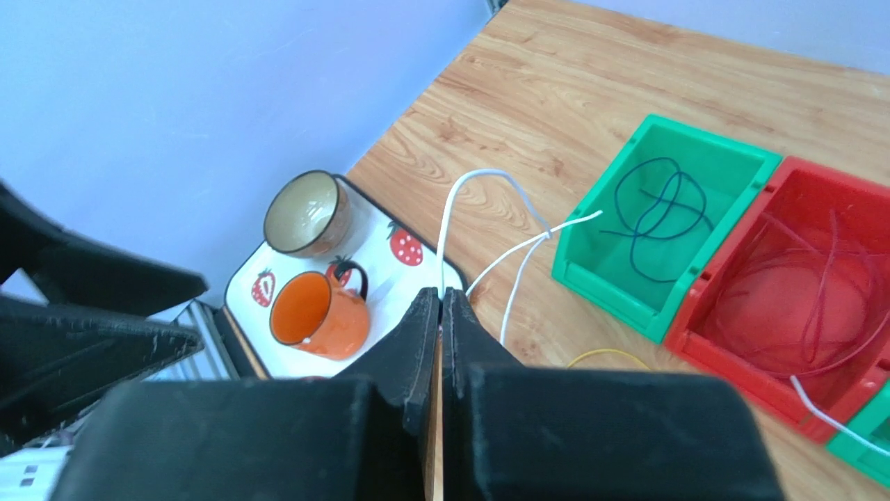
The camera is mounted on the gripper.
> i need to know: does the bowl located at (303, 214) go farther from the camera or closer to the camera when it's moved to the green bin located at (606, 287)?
closer
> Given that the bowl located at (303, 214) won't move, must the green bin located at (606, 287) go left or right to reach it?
left
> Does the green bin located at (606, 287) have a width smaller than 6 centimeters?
no
